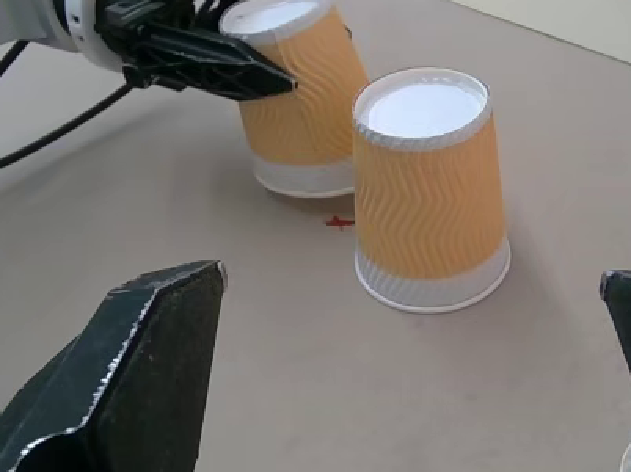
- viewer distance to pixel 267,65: 27.7 centimetres.
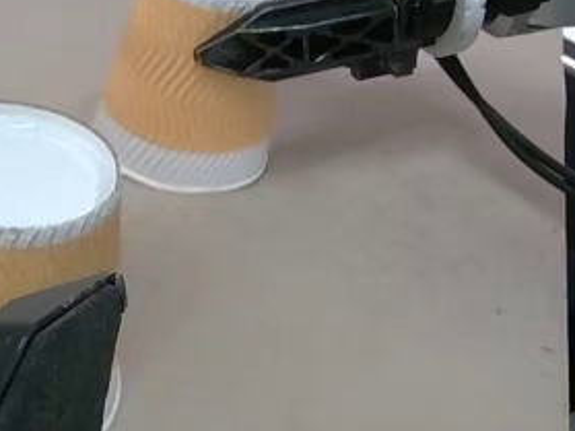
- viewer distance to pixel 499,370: 33.9 centimetres.
